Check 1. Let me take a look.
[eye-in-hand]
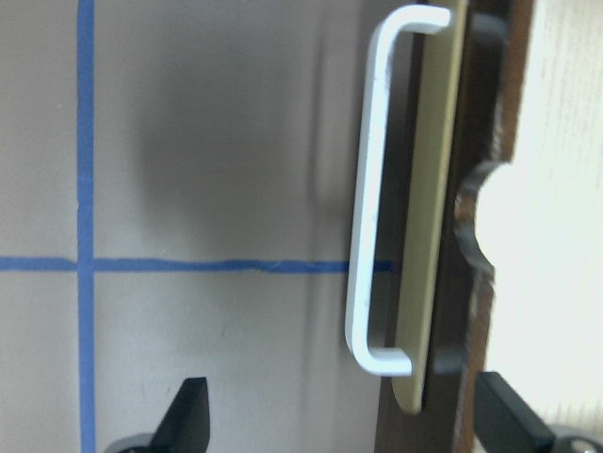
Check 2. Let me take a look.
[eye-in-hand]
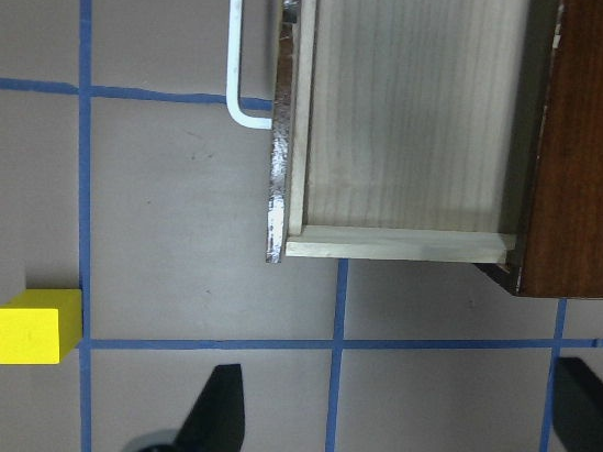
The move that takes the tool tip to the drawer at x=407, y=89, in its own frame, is 24 mm to the right, 106 mm up and 224 mm forward.
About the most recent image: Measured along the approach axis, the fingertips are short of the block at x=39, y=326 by 258 mm.
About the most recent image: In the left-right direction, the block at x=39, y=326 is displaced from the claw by 281 mm to the left.
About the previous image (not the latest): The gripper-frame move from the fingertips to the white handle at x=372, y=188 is 18 mm to the right, 71 mm up and 42 mm forward.
